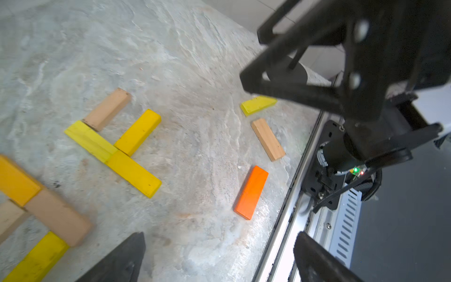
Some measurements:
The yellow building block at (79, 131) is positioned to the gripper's left.
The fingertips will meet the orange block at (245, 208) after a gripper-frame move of 0.044 m right, 0.118 m down and 0.133 m forward.
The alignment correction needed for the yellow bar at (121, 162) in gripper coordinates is 0.159 m left and 0.048 m down.
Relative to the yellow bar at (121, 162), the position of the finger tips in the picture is lower.
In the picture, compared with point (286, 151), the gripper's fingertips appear lower.
